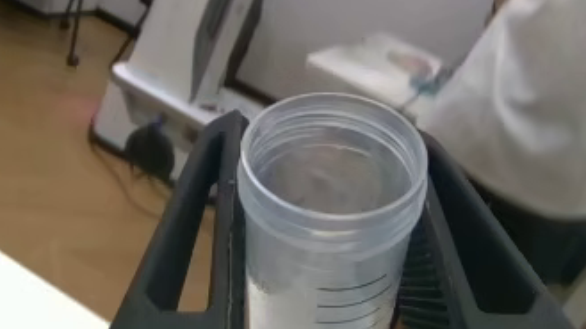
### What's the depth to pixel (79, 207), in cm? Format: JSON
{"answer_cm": 175}

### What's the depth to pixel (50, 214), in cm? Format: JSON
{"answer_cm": 166}

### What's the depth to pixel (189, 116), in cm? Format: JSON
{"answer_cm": 198}

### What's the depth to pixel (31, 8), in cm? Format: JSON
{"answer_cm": 308}

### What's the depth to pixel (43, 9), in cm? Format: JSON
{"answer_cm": 305}

